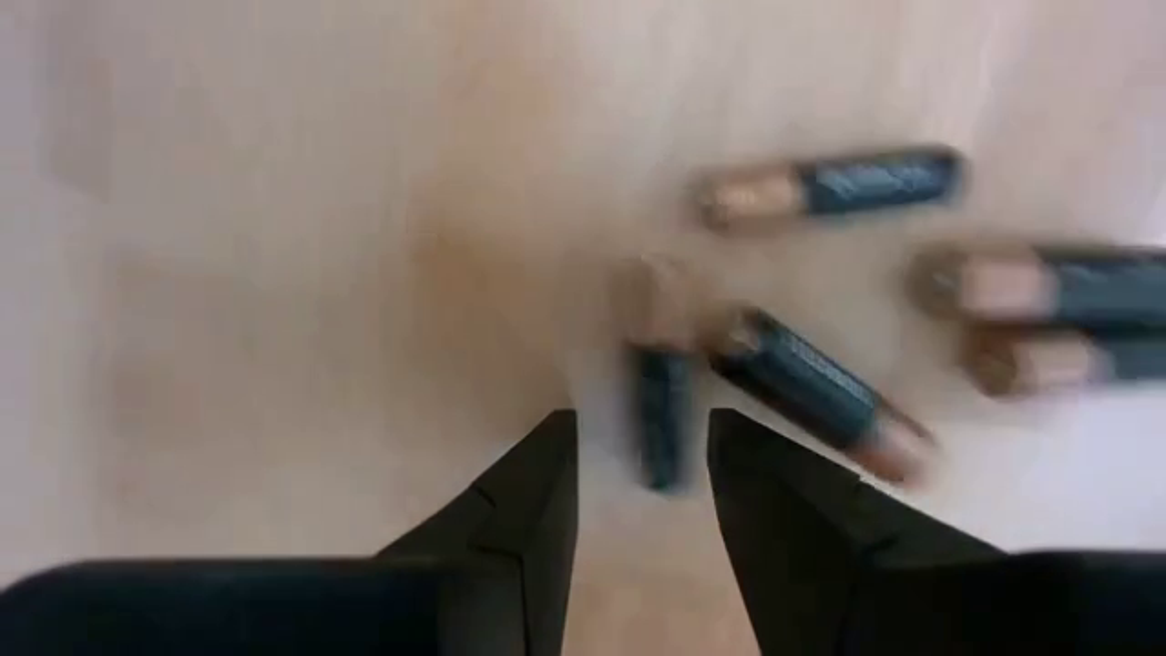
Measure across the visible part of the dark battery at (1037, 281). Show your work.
Real size ≈ 1.4 cm
Edge pixels: (1036, 323), (1039, 245)
Size in pixels = sqrt((1039 - 1036)^2 + (323 - 245)^2) = 78 px
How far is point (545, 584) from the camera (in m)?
0.072
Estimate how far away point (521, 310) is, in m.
0.096
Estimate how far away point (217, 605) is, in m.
0.035
